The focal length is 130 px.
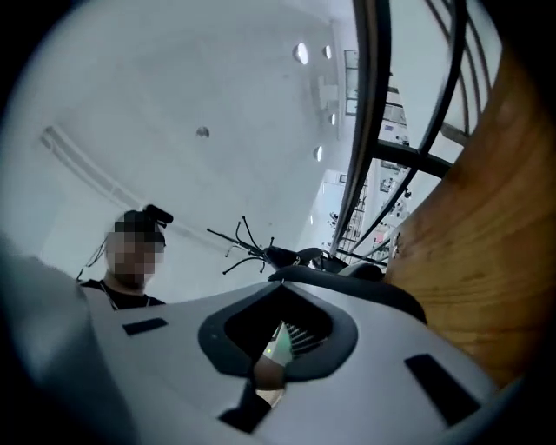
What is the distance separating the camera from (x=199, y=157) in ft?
7.287

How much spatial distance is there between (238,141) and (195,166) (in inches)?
49.29

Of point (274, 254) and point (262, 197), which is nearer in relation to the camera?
point (274, 254)

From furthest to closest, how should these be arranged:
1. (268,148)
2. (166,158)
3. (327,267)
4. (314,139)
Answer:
1. (314,139)
2. (268,148)
3. (166,158)
4. (327,267)

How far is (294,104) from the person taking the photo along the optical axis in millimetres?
3679

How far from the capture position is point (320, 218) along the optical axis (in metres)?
5.229

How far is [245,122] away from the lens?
2788 mm

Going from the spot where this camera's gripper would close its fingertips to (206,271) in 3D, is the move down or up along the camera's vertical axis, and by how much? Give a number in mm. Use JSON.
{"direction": "down", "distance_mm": 1292}

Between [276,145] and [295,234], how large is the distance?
321.1 cm

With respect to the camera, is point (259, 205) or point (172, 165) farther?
point (259, 205)

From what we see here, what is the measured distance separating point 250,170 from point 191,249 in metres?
2.484

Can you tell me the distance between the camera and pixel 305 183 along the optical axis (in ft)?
17.076

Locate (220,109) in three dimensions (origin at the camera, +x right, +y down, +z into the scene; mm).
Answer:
(-1306, -2303, 2180)

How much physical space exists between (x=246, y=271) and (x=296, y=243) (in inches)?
82.05

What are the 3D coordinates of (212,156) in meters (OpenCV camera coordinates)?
(-1.461, -1.312, 2.444)

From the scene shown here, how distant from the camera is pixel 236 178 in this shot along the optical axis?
124.61 inches

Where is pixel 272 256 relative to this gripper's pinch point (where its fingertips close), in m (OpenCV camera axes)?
(-0.038, 0.136, 0.520)

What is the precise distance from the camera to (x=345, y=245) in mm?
4376

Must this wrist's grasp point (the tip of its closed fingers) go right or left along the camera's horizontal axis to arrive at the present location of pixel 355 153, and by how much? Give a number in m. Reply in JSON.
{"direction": "right", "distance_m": 0.265}

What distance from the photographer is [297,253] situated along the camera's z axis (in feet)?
2.159

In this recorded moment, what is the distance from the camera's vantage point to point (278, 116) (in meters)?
3.529

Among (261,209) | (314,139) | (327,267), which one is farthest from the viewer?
(314,139)

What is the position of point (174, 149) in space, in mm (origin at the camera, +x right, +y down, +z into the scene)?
(-1872, -1204, 1757)

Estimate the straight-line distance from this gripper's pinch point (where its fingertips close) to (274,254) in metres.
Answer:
0.547

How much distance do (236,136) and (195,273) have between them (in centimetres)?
337.5

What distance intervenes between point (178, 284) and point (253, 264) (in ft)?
8.309
